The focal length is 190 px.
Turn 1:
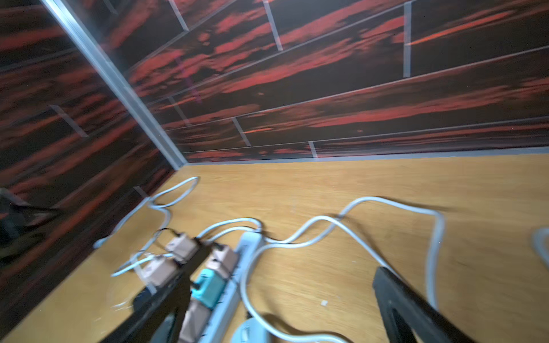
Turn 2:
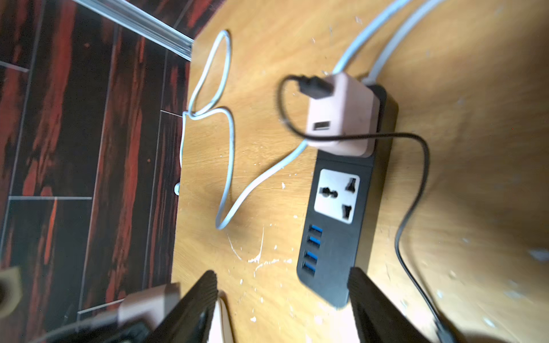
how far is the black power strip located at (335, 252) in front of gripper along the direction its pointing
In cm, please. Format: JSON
{"answer_cm": 4}

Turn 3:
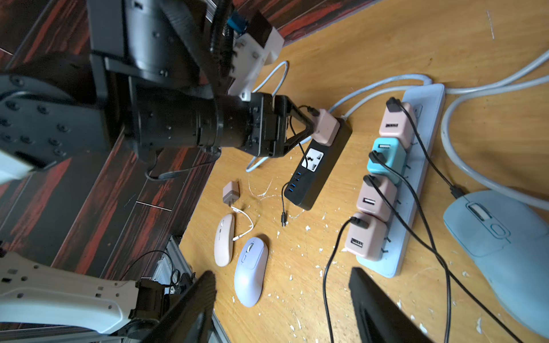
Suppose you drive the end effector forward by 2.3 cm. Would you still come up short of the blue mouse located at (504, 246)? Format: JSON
{"answer": true}

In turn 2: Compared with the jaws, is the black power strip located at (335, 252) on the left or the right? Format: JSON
{"answer": "right"}

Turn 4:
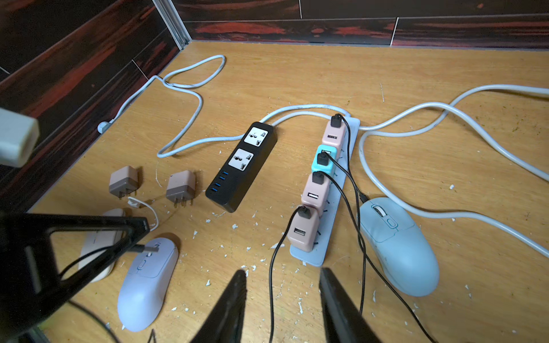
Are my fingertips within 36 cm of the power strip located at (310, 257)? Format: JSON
{"answer": true}

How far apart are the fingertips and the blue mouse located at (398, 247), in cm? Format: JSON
{"answer_cm": 18}

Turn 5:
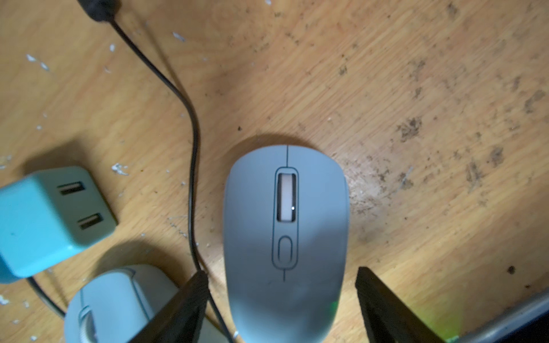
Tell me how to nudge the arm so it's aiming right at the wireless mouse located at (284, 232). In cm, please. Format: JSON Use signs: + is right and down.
{"right_cm": 0, "down_cm": -3}

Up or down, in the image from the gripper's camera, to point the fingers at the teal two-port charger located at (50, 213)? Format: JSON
{"answer": "up"}

